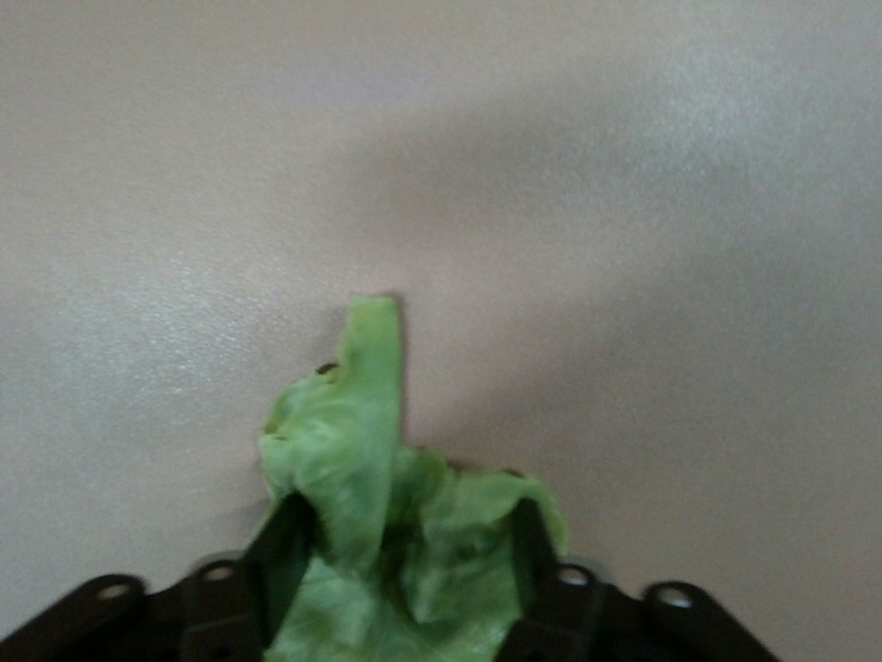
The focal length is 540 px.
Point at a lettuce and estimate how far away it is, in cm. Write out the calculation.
Location: (408, 579)
Opposite edges: (266, 479), (534, 479)
Size in pixels = 534 − 266 = 268 px
True size ≈ 7.0 cm
Depth = focal length × true size ÷ size in pixels = 540 × 7.0 ÷ 268 = 14.1 cm
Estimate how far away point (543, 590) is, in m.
0.109
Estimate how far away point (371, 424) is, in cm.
13.6
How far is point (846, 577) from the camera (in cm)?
16.5
